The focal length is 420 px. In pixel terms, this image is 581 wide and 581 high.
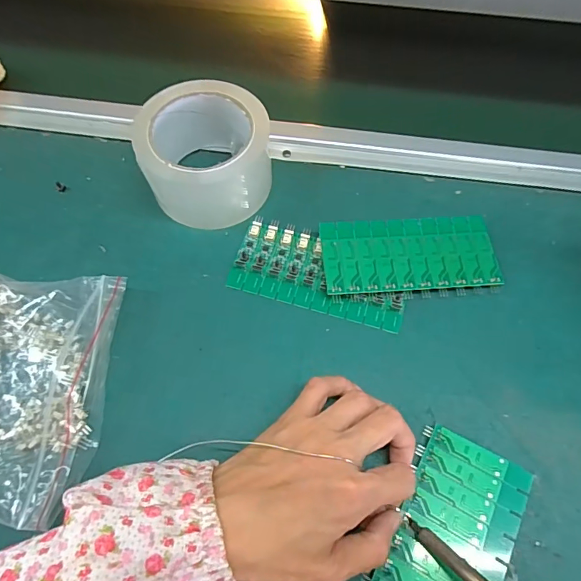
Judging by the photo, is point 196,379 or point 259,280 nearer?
point 196,379

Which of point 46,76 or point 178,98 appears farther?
point 46,76

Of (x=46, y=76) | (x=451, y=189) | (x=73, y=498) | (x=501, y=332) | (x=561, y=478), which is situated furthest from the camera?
(x=46, y=76)

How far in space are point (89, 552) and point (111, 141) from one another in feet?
1.141

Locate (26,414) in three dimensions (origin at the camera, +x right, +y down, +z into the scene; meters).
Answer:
(-0.179, 0.084, 0.285)

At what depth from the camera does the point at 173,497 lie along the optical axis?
213 millimetres

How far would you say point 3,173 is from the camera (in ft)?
1.288

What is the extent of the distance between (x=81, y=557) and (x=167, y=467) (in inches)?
2.23

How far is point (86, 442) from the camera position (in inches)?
10.81

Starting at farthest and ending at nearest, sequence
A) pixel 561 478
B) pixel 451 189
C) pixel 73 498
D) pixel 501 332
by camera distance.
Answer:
1. pixel 451 189
2. pixel 501 332
3. pixel 561 478
4. pixel 73 498

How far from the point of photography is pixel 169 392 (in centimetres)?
29.5

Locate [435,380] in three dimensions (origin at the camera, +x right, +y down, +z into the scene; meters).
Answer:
(0.104, 0.064, 0.301)

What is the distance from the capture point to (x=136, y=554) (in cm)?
18.6

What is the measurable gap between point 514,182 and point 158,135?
31.5cm

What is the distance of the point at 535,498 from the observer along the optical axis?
26.8cm

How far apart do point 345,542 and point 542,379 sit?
7.32 inches

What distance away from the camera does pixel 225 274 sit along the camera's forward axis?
33.7 cm

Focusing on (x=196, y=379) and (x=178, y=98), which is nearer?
(x=196, y=379)

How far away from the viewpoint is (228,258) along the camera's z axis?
13.55 inches

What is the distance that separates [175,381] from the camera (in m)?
0.298

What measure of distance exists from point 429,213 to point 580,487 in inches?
9.03

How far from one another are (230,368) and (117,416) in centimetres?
8.1

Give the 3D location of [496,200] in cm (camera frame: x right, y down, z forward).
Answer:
(18.3, -8.0, 37.3)
